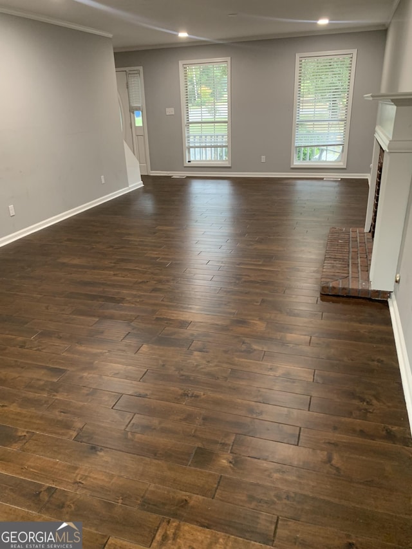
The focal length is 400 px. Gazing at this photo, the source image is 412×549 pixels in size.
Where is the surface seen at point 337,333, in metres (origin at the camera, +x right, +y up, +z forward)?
(0.83, -0.37, 2.54)

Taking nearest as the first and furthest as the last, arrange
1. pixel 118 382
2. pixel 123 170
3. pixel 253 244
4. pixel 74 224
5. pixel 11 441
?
pixel 11 441 < pixel 118 382 < pixel 253 244 < pixel 74 224 < pixel 123 170

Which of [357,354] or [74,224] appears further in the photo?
[74,224]

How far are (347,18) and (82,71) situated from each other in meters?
3.92

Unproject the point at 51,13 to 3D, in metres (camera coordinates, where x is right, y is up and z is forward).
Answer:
(-1.83, 3.07, 4.75)

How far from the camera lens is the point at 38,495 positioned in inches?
60.2

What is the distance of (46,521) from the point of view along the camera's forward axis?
1.43m

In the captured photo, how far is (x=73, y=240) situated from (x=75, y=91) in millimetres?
2409

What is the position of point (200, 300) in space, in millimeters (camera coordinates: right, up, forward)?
(-41, -195, 3053)

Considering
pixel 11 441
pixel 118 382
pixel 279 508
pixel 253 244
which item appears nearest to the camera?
pixel 279 508

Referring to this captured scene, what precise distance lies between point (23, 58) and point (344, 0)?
3840mm

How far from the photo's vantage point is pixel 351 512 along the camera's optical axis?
1.42 metres

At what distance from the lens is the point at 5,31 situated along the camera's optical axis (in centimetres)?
438

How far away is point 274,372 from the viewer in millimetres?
2186

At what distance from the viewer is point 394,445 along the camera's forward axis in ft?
5.55

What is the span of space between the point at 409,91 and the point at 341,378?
2242mm

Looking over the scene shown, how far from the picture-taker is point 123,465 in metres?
1.65

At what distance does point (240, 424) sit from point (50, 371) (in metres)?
1.13

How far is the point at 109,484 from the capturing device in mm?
1565

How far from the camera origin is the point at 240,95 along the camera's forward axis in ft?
25.3

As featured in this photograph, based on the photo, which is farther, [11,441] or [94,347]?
[94,347]

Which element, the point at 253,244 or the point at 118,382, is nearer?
the point at 118,382

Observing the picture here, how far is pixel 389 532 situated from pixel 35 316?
2455 millimetres
